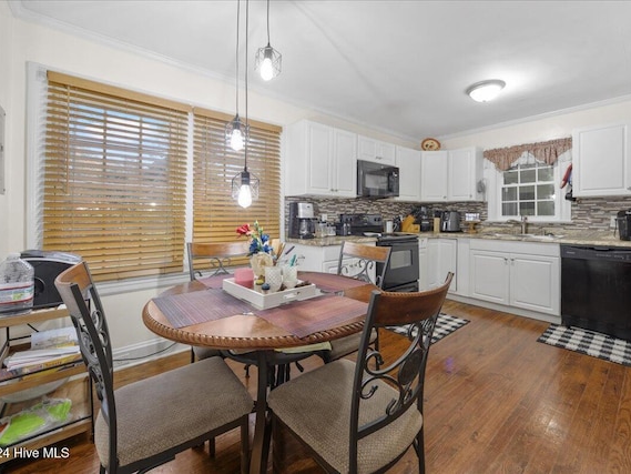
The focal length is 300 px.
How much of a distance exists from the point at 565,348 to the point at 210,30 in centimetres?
380

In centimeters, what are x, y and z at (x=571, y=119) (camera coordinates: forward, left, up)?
(347, -303, 139)

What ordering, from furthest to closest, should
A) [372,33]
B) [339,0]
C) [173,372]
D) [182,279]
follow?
[182,279]
[372,33]
[339,0]
[173,372]

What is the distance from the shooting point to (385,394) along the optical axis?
3.77ft

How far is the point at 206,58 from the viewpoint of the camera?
251 cm

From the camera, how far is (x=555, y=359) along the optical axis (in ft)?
7.71

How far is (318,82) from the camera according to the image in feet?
9.61

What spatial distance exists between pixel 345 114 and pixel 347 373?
3301 mm

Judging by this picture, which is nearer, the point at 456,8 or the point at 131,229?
the point at 456,8

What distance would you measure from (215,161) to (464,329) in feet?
9.60

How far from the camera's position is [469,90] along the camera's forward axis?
118 inches

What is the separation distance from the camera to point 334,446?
923 millimetres

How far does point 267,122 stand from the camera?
3.12m

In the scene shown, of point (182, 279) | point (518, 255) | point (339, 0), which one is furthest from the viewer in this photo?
point (518, 255)

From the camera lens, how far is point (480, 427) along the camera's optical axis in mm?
1620

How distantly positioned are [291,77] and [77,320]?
2.60m

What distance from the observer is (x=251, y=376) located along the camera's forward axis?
7.05 feet

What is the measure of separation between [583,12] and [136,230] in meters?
3.44

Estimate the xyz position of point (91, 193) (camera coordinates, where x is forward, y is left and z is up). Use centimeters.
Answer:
(218, 160, 31)

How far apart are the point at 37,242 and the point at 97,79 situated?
47.9 inches

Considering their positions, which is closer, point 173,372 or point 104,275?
point 173,372

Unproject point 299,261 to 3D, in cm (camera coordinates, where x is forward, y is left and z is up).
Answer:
(324, 17, -26)

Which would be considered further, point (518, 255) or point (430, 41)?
point (518, 255)
